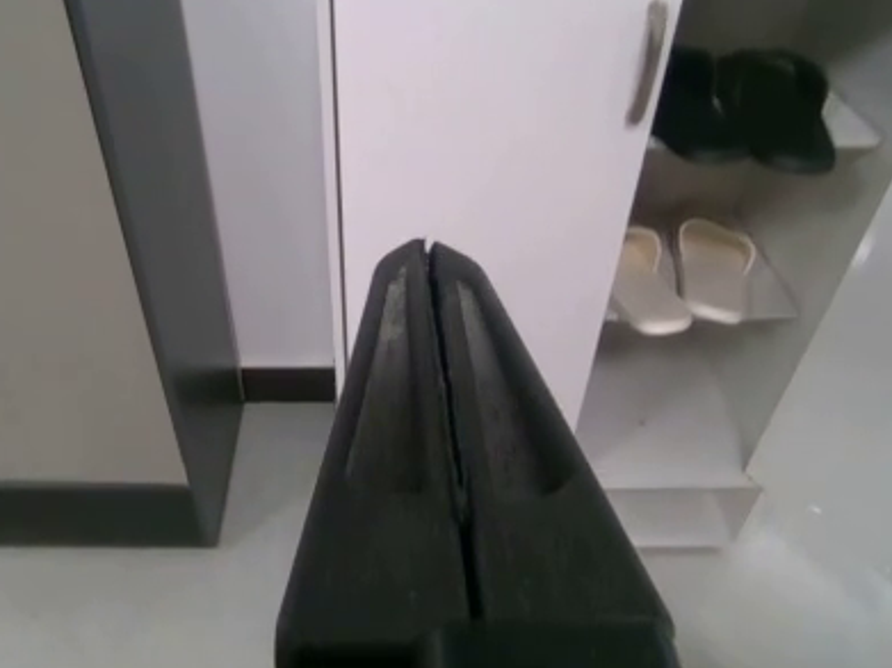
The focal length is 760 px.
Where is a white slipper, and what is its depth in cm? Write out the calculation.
Position in the image: (717, 247)
Edge pixels: (680, 271), (749, 271)
Size in pixels = 749 − 680 = 69 px
True size ≈ 7.3 cm
Depth = focal length × true size ÷ size in pixels = 760 × 7.3 ÷ 69 = 80.4 cm
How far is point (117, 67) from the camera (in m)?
0.56
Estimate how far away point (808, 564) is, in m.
0.92
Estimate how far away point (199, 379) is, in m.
0.82
